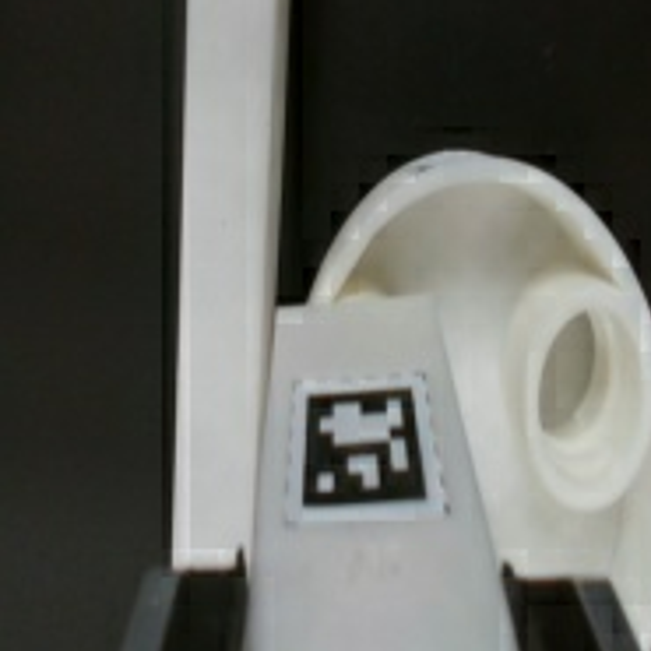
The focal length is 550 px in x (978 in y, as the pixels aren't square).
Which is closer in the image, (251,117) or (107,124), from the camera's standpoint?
(251,117)

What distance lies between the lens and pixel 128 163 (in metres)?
0.163

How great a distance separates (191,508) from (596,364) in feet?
0.386

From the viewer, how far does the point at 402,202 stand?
0.476 feet

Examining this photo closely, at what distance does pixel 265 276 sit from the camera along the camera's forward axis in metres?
0.135

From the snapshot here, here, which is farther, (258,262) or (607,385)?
(607,385)

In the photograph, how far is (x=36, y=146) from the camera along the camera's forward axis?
163 mm

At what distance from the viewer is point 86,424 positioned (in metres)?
0.172

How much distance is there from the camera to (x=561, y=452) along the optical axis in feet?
0.529

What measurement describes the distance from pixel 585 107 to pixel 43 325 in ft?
0.534

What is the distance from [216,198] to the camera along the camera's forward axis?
0.435 ft

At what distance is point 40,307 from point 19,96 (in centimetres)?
3.5

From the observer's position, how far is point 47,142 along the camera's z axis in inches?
6.41

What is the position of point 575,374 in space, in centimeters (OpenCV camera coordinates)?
(7.4, 0.8, 16.5)

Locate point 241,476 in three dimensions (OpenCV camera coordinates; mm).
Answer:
(-21, 22, 141)

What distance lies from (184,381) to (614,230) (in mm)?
123

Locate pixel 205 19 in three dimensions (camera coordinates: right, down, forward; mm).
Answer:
(-27, -39, 128)

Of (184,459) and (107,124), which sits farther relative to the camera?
(107,124)

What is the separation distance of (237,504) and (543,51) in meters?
0.109

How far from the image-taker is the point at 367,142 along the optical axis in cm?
16.0

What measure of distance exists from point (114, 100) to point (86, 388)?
5.0 cm
